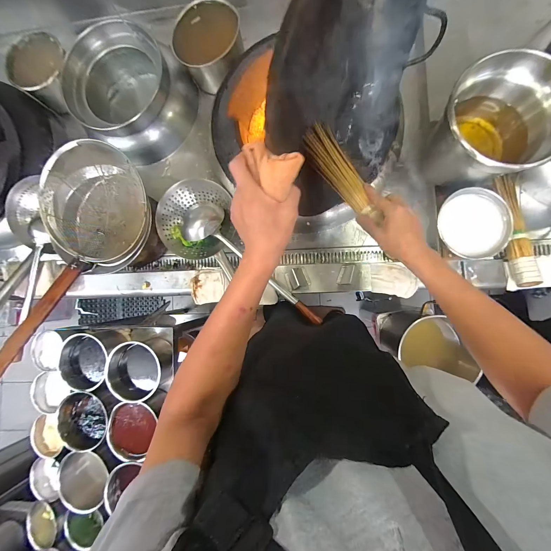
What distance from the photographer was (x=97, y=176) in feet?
2.27

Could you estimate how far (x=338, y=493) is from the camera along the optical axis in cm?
17.7

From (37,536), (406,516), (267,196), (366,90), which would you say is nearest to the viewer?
(406,516)

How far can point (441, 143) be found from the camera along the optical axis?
0.60 metres

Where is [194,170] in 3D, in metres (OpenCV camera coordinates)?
(-0.275, -0.358, 0.877)

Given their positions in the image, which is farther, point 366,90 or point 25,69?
point 25,69

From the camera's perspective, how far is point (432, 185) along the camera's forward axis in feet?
2.35

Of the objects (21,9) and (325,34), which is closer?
(325,34)

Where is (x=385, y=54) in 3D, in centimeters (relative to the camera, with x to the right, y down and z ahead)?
(23.0, -46.3, 53.6)

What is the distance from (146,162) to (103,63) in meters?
0.28

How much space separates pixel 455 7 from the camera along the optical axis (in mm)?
744

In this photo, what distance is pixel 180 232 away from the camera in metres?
0.78

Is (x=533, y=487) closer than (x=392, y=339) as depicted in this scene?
Yes

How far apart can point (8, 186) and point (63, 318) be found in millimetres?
1225

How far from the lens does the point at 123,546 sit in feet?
0.66

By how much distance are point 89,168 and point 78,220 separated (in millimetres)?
147

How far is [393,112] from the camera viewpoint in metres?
0.62

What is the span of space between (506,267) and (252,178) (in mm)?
726

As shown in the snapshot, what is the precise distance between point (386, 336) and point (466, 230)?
0.59m

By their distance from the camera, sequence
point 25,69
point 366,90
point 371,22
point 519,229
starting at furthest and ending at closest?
1. point 25,69
2. point 519,229
3. point 366,90
4. point 371,22

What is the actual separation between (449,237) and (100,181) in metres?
0.92

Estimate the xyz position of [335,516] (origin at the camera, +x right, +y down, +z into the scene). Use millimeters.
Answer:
(39, 155, 165)

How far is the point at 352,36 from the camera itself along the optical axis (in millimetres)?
500
